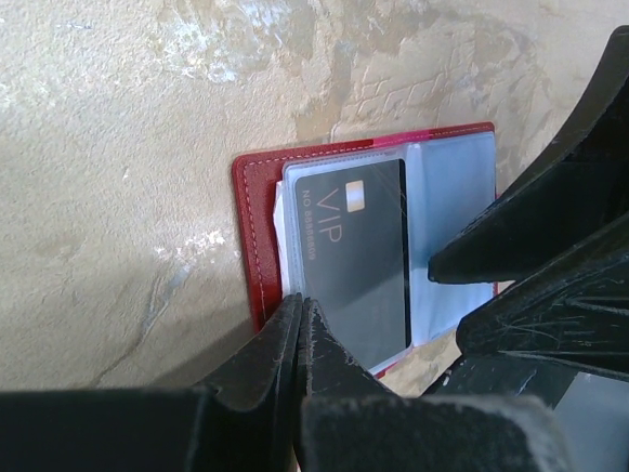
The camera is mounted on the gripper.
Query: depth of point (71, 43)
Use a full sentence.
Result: The camera is separated from point (71, 43) by 10.2 cm.
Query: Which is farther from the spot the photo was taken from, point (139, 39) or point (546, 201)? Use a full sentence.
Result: Comparing point (546, 201) and point (139, 39), the more distant object is point (546, 201).
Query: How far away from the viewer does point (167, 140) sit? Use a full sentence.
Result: From where the picture was taken, point (167, 140) is about 12.0 cm away.
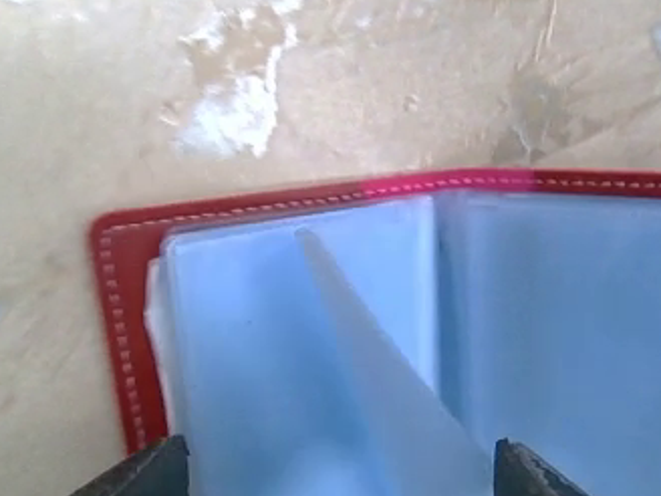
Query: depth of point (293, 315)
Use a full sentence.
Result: The camera is separated from point (293, 315) by 16.6 cm.
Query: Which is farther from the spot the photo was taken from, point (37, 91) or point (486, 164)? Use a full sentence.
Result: Comparing point (486, 164) and point (37, 91), the more distant object is point (486, 164).
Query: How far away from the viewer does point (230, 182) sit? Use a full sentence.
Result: From where the picture was taken, point (230, 182) is about 16.8 cm away.
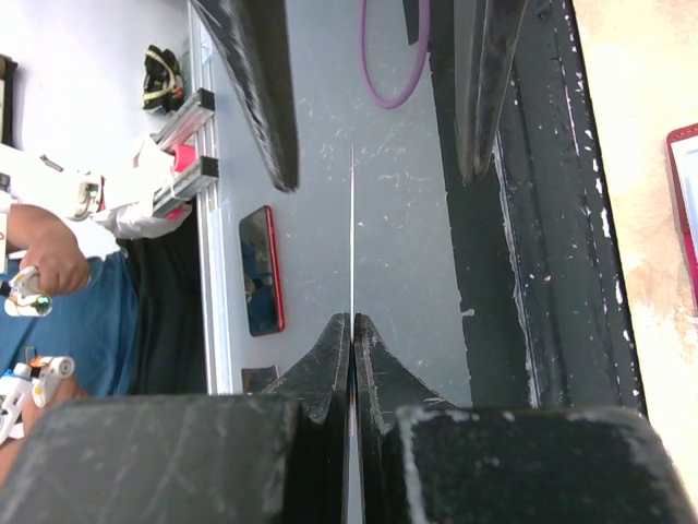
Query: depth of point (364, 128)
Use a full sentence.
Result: The camera is separated from point (364, 128) by 41.2 cm.
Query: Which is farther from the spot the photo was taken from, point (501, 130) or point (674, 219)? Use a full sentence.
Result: Comparing point (674, 219) and point (501, 130), the more distant object is point (501, 130).
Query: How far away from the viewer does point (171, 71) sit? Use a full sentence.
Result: From where the picture was taken, point (171, 71) is about 225.0 cm away.
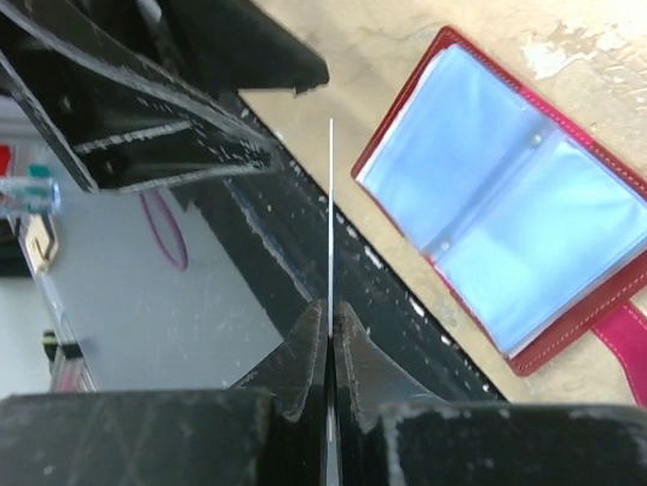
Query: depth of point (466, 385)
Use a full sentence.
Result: The camera is separated from point (466, 385) by 26.1 cm.
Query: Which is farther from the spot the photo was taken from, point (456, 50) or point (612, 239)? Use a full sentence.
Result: Comparing point (612, 239) and point (456, 50), the more distant object is point (456, 50).
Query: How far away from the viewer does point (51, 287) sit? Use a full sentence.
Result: From where the picture was taken, point (51, 287) is about 78.6 cm away.
